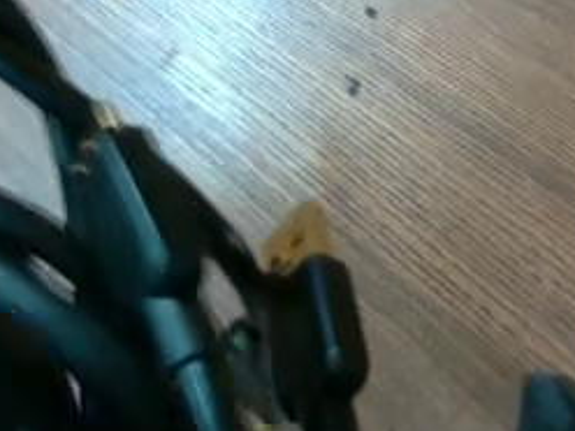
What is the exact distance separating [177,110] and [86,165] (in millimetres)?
208

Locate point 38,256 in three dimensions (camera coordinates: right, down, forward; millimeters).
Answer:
(-36, 6, 107)

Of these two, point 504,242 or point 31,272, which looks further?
point 504,242

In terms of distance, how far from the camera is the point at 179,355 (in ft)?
0.321

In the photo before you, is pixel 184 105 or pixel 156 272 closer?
pixel 156 272

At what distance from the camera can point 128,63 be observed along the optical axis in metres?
0.319

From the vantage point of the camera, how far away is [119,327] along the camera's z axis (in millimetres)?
104

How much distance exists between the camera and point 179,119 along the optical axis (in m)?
0.307

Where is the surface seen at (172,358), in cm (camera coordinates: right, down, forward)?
(-1.5, 1.8, 9.8)

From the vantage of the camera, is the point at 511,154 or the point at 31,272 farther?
the point at 511,154

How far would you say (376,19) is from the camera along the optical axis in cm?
28.9

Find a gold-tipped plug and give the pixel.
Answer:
(302, 272)

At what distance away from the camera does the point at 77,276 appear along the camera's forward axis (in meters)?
0.107

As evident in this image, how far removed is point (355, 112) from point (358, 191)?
0.030m

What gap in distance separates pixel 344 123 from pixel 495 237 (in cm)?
6.8

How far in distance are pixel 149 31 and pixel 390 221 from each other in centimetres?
13.4

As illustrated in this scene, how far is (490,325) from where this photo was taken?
10.25 inches

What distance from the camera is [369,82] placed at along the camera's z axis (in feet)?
0.937
